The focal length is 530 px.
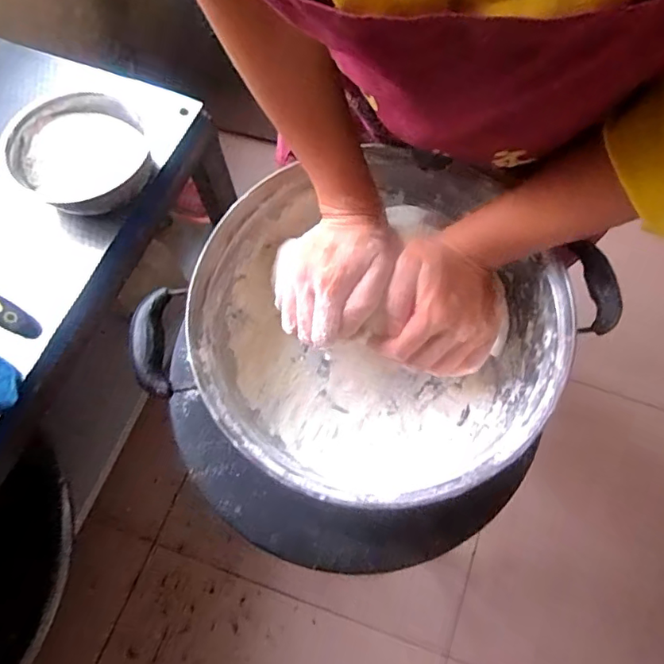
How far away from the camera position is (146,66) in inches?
49.16

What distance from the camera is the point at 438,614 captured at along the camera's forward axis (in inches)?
39.89

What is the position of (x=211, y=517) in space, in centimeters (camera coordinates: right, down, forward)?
(-22.9, 35.8, 108.0)

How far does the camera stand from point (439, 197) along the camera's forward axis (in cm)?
44.9

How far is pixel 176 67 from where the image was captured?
129.1cm

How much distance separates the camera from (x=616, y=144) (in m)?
0.251

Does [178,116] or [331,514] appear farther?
[178,116]

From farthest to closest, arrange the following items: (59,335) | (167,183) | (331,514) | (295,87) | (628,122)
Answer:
(167,183) > (59,335) > (331,514) > (295,87) > (628,122)

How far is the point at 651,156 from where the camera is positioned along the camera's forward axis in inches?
9.35

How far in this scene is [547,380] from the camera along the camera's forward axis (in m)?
0.367

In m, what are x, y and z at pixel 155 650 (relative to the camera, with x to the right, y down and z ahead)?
(-0.308, 0.564, 1.008)

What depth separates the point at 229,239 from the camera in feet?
1.371

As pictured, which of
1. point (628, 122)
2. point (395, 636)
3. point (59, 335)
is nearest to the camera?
point (628, 122)

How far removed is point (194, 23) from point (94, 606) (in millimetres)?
1261

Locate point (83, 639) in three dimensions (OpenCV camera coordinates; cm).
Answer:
(-43.0, 53.8, 101.0)

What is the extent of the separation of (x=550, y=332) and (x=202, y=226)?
2.935ft

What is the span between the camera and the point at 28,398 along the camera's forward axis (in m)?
0.672

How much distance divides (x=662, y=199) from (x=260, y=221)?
297mm

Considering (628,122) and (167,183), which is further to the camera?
(167,183)

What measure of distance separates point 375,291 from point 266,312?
0.415 feet

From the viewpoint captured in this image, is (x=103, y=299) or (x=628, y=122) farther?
(x=103, y=299)

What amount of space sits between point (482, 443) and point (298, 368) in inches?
6.37

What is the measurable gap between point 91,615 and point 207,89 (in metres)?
1.165
